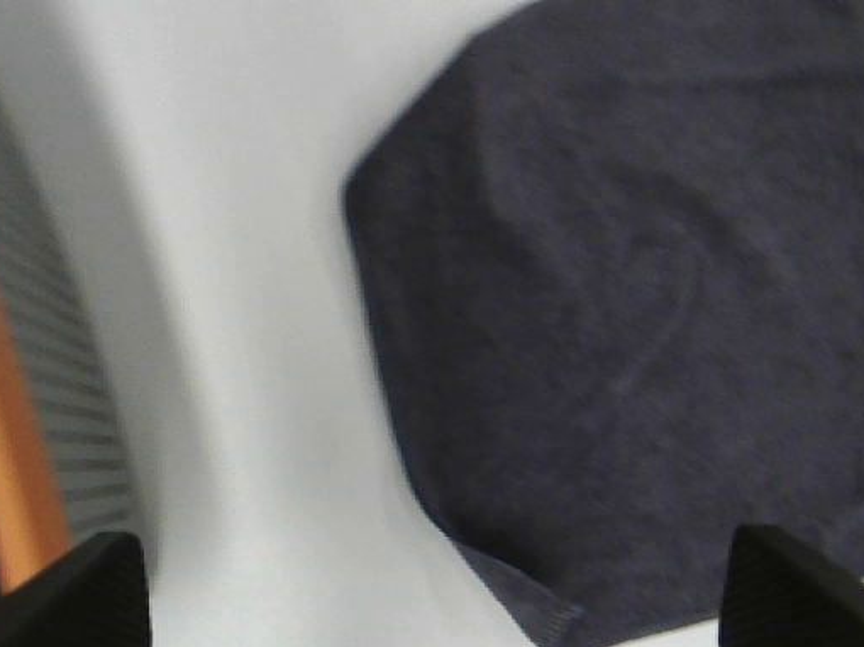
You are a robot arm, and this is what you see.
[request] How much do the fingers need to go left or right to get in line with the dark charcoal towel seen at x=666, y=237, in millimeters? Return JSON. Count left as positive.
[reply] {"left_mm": -126}
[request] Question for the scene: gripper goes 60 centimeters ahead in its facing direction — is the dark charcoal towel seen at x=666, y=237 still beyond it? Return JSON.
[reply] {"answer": false}
